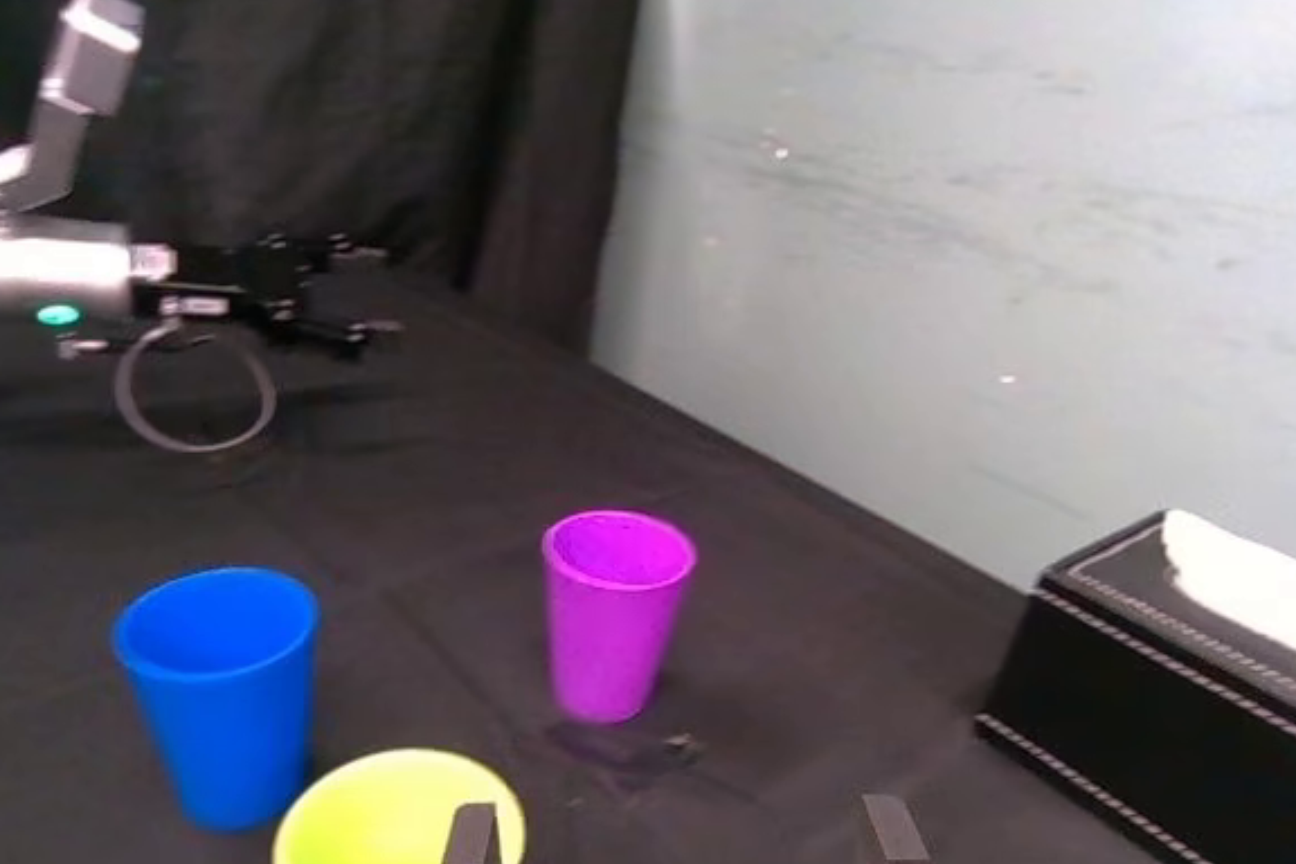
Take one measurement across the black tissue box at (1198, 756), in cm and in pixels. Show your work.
Actual size ≈ 10.0 cm
Edges: (1139, 843), (1276, 645)
Apparent size = √((1276 - 1139)² + (843 - 645)²) = 241 px
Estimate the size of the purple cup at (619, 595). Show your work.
Actual size ≈ 9.6 cm
Edges: (619, 511), (619, 721)
Apparent size = 721 - 511 = 210 px
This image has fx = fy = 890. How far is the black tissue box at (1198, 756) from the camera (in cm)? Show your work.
Depth = focal length · actual size / apparent size = 890 · 10.0 / 241 = 36.9 cm
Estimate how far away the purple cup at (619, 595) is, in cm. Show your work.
Depth = focal length · actual size / apparent size = 890 · 9.6 / 210 = 40.7 cm
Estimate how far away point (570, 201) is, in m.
1.020
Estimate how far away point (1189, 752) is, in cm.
35.0
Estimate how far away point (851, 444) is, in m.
0.948
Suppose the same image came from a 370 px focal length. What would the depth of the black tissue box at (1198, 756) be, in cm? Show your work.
Depth = focal length · actual size / apparent size = 370 · 10.0 / 241 = 15.4 cm
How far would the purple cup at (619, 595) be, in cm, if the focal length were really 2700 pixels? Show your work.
Depth = focal length · actual size / apparent size = 2700 · 9.6 / 210 = 123.4 cm
